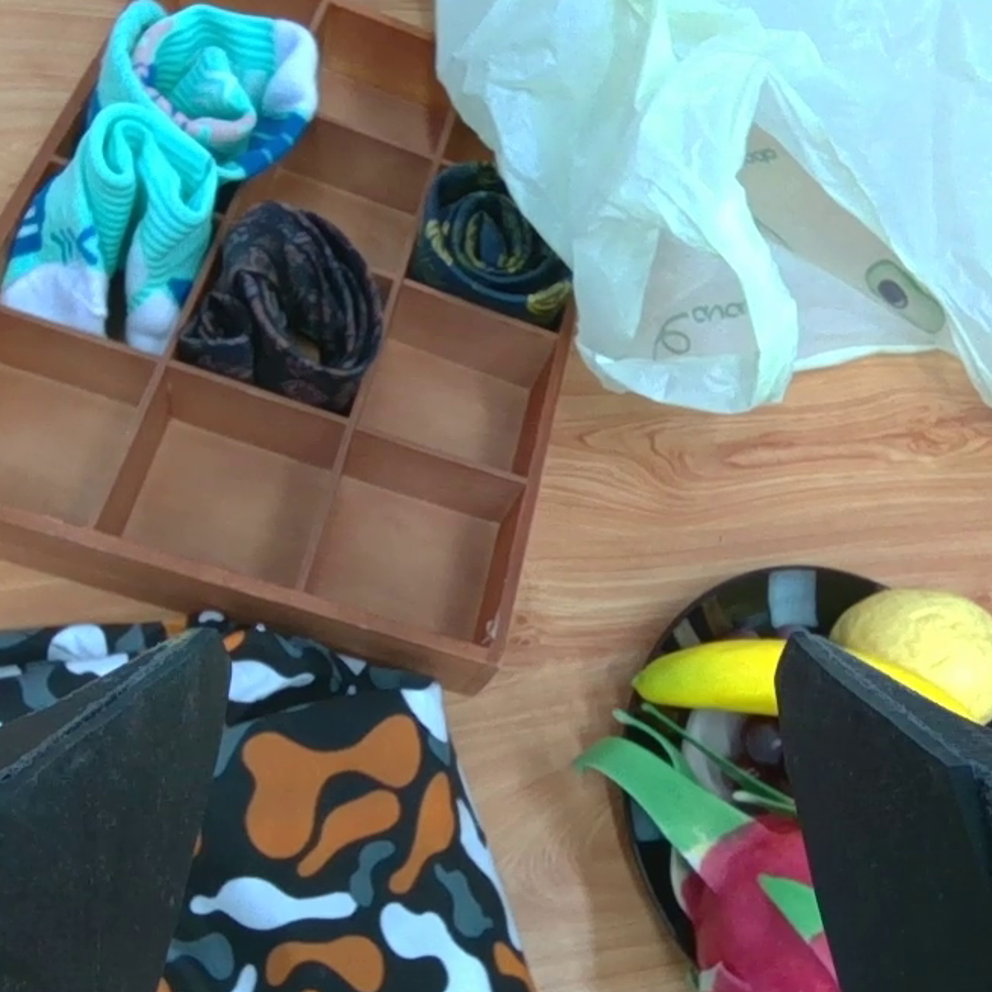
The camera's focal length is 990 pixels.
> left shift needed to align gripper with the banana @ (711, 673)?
No
